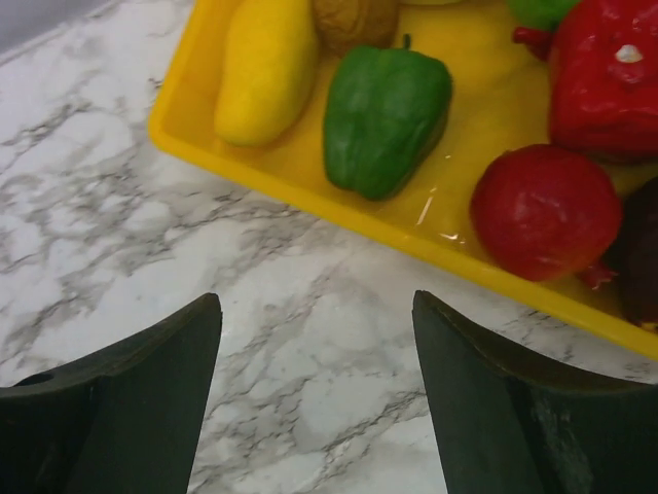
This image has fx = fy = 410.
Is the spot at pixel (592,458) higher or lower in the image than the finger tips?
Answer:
lower
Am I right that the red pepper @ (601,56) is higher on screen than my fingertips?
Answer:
yes
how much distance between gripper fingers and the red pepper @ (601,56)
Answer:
171 millimetres
